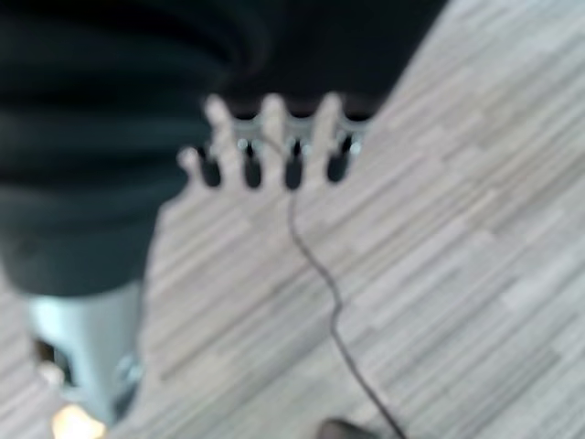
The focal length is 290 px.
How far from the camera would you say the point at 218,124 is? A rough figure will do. 943 millimetres.
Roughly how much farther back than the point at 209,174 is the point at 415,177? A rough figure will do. 579 millimetres.
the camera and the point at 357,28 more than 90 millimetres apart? Nope.
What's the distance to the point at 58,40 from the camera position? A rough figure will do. 70 millimetres.
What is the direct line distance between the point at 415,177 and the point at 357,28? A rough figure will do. 739 millimetres.
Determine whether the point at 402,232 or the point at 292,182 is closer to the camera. The point at 292,182.
